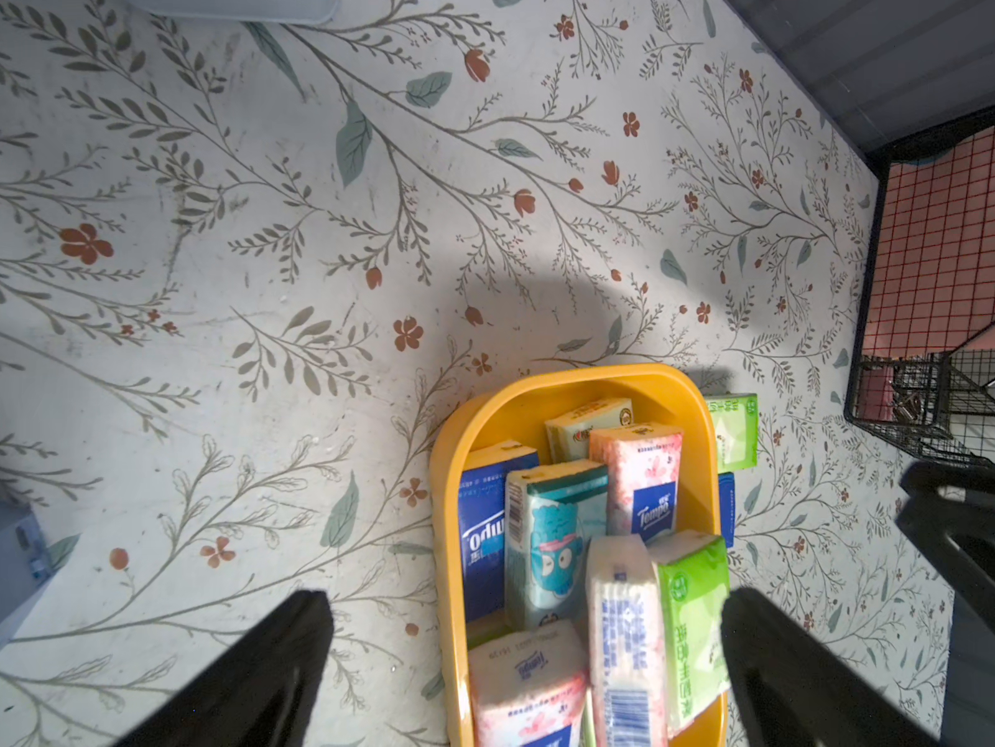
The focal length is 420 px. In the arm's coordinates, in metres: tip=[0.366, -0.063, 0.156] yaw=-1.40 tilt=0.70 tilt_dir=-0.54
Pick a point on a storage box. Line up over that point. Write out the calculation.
Storage box: at (446, 492)
Spot straight below the gripper: (390, 489)
Error right in the image: about 0.007 m
Error up in the image: about 0.010 m
Image right, in the arm's axes = (cos(yaw), sin(yaw)) = (cos(-1.40), sin(-1.40)) = (0.170, -0.985)
Image up, in the arm's axes = (-sin(yaw), cos(yaw)) = (0.985, 0.170)
Move = error right * image right + error up * image up = 0.007 * (0.170, -0.985) + 0.010 * (0.985, 0.170) = (0.011, -0.005) m
Target = tip + move = (0.366, -0.063) + (0.011, -0.005) = (0.377, -0.068) m
Distance to move = sqrt(0.011^2 + (-0.005)^2) = 0.012 m
Lined up to begin with (within 0.02 m)? 0.012 < 0.02, so yes
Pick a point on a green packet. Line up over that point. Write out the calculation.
Green packet: at (733, 431)
Spot straight below the gripper: (390, 489)
Error right in the image: about 0.234 m
Error up in the image: about 0.019 m
Image right, in the arm's axes = (cos(yaw), sin(yaw)) = (cos(-1.40), sin(-1.40)) = (0.170, -0.985)
Image up, in the arm's axes = (-sin(yaw), cos(yaw)) = (0.985, 0.170)
Move = error right * image right + error up * image up = 0.234 * (0.170, -0.985) + 0.019 * (0.985, 0.170) = (0.058, -0.227) m
Target = tip + move = (0.366, -0.063) + (0.058, -0.227) = (0.424, -0.290) m
Distance to move = sqrt(0.058^2 + (-0.227)^2) = 0.234 m
Lined up to begin with (within 0.02 m)? 0.234 >= 0.02, so no
